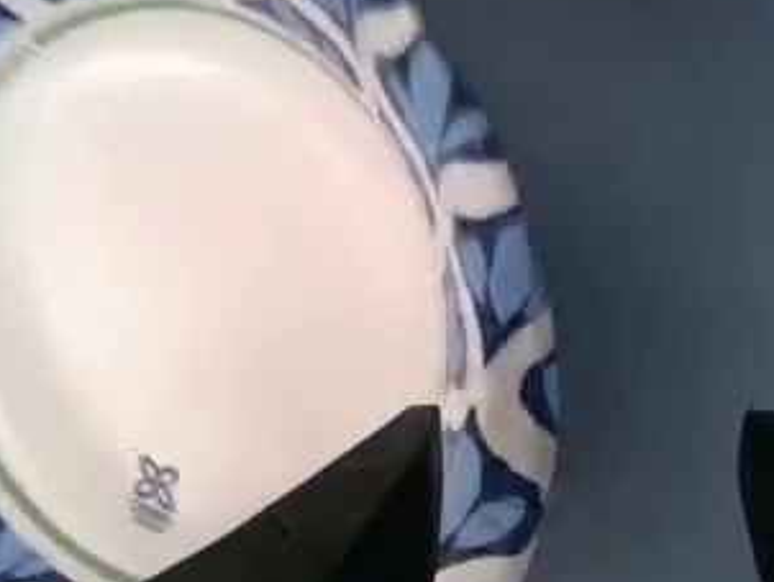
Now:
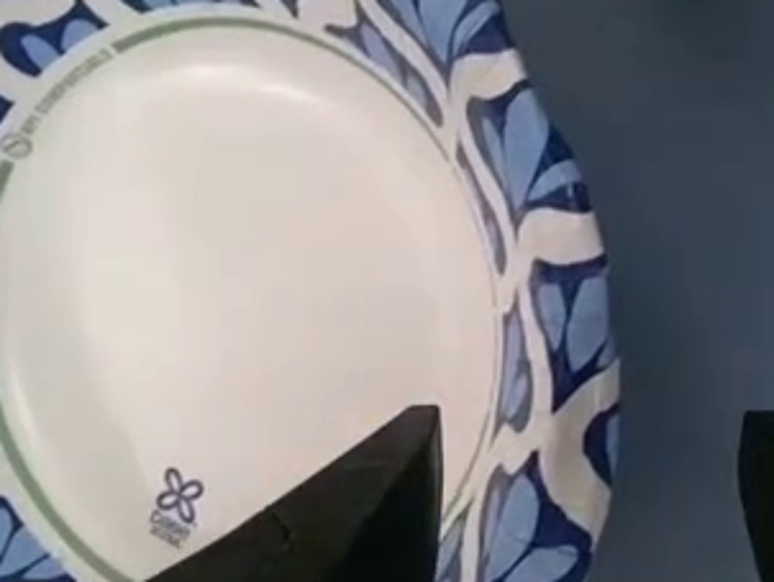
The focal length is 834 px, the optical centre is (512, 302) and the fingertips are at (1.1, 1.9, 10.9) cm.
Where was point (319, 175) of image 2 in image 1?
[258, 150]
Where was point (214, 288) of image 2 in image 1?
[167, 275]
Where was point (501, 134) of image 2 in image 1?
[408, 91]
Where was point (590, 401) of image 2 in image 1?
[523, 351]
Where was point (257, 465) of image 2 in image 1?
[231, 446]
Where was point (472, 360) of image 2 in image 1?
[420, 328]
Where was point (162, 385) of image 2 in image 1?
[127, 378]
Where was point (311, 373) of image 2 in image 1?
[273, 350]
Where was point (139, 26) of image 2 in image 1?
[57, 18]
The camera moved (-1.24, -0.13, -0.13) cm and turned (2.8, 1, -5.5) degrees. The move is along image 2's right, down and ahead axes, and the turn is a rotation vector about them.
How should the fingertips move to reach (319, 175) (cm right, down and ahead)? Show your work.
Match in image 1: (258, 150)
Lens distortion: small
Without the rotation = (258, 150) rotated by (-2.8, -1, 5.5) degrees = (258, 167)
Disparity in x = 258 - 319 = -61 px
Pixels from centre = 258 - 512 = -254 px
Depth = (focal length * move right - pixels from centre * move ahead) / disparity = (834 * (-1.24) - (-254) * (-0.13)) / (-61) = (-1034.16 - 33.02) / (-61) = -1067.18 / (-61) = 17.5 cm
Right of the camera = (x - centre x) * depth / focal length = (319 - 512) * 17.5 / 834 = -4.0 cm
Down from the camera = (y - centre y) * depth / focal length = (175 - 302) * 17.5 / 834 = -2.7 cm
Offset = (right, down, depth) - fingertips = (-4.0, -2.7, 17.5) - (1.1, 1.9, 10.9) = (-5.1, -4.6, 6.6) cm
Would closing now pinch that exact spot? no
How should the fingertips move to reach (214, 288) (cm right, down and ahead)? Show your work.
Match in image 1: (167, 275)
Lens distortion: small
Without the rotation = (167, 275) rotated by (-2.8, -1, 5.5) degrees = (153, 282)
Disparity in x = 153 - 214 = -61 px
Pixels from centre = 153 - 512 = -359 px
Depth = (focal length * move right - pixels from centre * move ahead) / disparity = (834 * (-1.24) - (-359) * (-0.13)) / (-61) = (-1034.16 - 46.67) / (-61) = -1080.83 / (-61) = 17.7 cm
Right of the camera = (x - centre x) * depth / focal length = (214 - 512) * 17.7 / 834 = -6.3 cm
Down from the camera = (y - centre y) * depth / focal length = (288 - 302) * 17.7 / 834 = -0.3 cm
Offset = (right, down, depth) - fingertips = (-6.3, -0.3, 17.7) - (1.1, 1.9, 10.9) = (-7.4, -2.2, 6.8) cm
Would closing now pinch that exact spot? no
